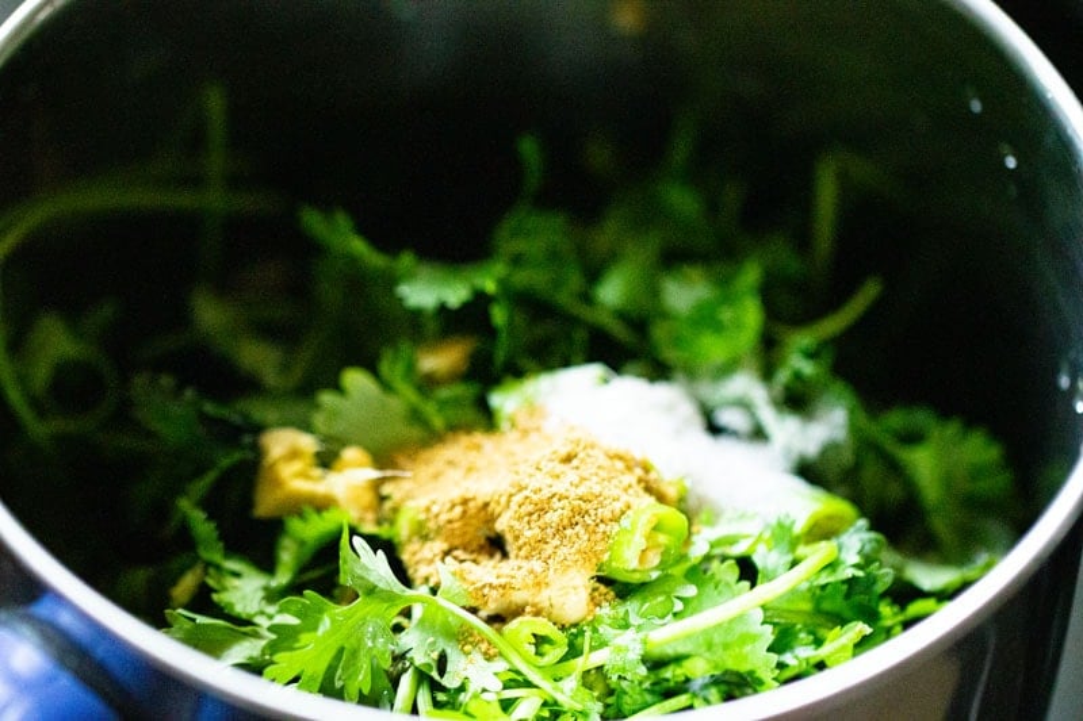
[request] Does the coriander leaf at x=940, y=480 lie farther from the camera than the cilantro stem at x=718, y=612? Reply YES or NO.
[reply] YES
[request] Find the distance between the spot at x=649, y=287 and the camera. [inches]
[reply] Roughly 9.7 inches.
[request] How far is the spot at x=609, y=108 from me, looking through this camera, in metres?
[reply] Approximately 0.259 metres.
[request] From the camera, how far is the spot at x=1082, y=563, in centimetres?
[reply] Depth: 19.4 centimetres.
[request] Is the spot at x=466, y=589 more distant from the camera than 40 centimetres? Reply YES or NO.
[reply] NO
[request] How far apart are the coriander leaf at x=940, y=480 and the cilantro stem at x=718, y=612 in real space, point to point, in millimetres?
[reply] I get 51 millimetres.
